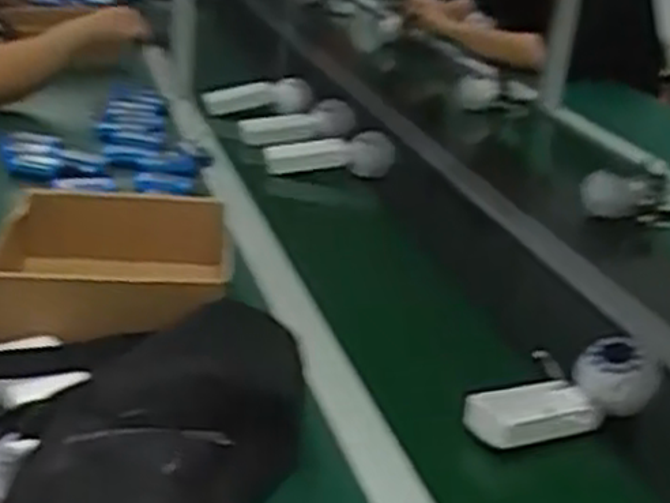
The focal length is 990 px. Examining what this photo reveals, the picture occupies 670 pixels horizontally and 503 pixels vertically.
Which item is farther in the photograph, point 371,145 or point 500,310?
point 500,310

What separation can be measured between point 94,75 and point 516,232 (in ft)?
2.82

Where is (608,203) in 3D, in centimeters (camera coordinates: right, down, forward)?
(35.1, -6.1, 127.5)

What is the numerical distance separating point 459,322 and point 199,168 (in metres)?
0.50

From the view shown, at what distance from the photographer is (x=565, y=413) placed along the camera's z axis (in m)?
0.78

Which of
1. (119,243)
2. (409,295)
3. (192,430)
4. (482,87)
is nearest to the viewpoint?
(192,430)

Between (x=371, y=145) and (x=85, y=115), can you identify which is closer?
(x=371, y=145)

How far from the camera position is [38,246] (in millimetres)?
1046

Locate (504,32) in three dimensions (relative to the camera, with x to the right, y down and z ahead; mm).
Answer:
(388, -501, 2277)

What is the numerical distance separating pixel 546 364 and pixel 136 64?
120.9cm

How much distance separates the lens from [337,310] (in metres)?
1.58

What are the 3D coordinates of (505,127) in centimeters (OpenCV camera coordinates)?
(32.9, -23.8, 191.3)

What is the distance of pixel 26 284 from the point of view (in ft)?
2.73

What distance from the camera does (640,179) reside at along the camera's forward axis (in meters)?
1.27

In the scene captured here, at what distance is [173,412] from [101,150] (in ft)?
2.62

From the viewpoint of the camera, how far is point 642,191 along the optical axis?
49.75 inches

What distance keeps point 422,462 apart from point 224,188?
59.6 centimetres

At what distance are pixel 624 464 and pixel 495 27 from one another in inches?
64.76

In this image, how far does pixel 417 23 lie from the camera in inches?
90.23

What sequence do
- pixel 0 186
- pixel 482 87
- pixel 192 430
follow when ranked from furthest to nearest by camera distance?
pixel 482 87, pixel 0 186, pixel 192 430

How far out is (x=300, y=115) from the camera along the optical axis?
1584 millimetres

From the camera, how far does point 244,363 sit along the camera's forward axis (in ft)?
2.49

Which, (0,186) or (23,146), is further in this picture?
(23,146)
